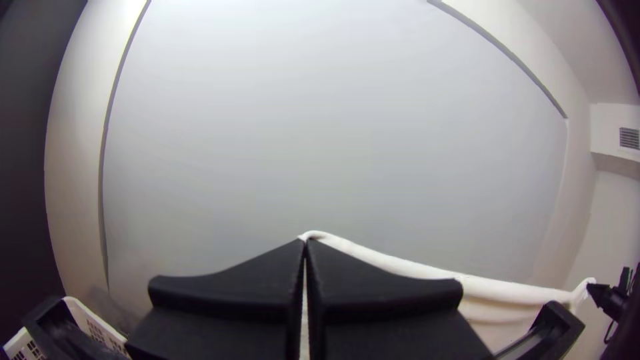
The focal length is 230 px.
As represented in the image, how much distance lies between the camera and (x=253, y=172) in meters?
0.569

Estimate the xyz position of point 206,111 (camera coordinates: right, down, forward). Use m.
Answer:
(-0.260, -0.196, 0.555)

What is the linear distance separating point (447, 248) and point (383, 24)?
2.245 ft

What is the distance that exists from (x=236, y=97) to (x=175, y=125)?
0.197 metres

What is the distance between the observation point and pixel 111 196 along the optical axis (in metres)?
0.598

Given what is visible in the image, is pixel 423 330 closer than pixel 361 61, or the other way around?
pixel 423 330

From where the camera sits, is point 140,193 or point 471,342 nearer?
point 471,342

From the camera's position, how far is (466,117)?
20.68 inches

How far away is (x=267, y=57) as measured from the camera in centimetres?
53.7

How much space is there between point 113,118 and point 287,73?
607 millimetres

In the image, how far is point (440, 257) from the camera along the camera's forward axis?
578mm

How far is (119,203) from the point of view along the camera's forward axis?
598mm

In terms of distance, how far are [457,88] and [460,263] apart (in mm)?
539

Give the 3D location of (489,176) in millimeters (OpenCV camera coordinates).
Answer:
(572, -25, 539)

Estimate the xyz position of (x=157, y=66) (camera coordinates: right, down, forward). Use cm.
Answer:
(-46.1, -37.1, 54.4)

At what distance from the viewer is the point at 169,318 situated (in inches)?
1.45

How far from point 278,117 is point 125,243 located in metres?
0.680

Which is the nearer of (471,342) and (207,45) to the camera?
(471,342)

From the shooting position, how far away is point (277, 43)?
531 millimetres

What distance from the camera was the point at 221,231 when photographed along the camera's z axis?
0.589m

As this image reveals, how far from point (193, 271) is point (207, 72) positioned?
1.920ft
